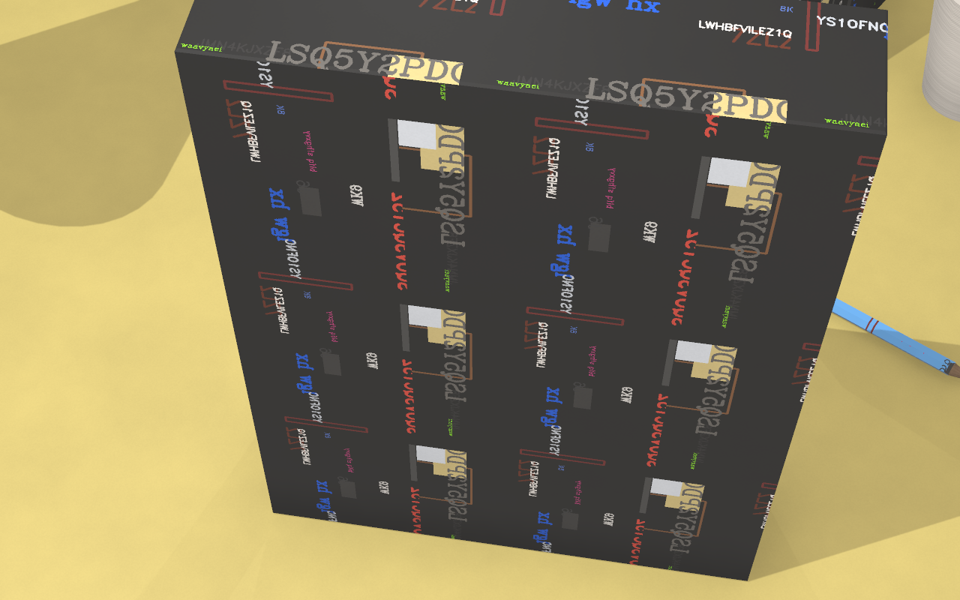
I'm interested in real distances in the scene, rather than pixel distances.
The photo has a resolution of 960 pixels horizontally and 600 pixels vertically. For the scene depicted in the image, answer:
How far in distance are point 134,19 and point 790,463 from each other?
450mm

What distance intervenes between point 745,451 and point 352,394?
15.5 centimetres

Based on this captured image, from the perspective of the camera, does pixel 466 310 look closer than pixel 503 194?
No

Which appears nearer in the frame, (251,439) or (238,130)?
(238,130)

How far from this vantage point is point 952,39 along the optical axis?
0.807m

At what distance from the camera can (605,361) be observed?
22.43 inches

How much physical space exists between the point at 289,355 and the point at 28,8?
40.2 centimetres

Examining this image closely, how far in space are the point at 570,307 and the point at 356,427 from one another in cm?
13.0

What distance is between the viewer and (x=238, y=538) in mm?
700

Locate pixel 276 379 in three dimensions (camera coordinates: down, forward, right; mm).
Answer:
(31, 615, -80)

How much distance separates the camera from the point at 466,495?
26.21 inches

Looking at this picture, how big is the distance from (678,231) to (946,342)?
1.018 feet

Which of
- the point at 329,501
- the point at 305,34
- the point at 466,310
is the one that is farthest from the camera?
the point at 329,501

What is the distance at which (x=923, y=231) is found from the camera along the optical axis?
2.644 ft

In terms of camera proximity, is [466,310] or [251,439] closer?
[466,310]

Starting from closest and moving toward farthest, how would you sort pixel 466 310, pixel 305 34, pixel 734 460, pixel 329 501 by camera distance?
pixel 305 34
pixel 466 310
pixel 734 460
pixel 329 501

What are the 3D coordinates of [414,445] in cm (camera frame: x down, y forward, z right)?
(6.0, 63.9, -2.7)

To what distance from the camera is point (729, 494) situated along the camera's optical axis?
0.631 metres

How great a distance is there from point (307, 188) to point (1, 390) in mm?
297

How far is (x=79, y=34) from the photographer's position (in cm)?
88.9

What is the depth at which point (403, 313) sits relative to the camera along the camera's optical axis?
0.565m

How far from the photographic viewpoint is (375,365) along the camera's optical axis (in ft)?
1.956

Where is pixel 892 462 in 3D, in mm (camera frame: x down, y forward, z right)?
(75, 724, 191)
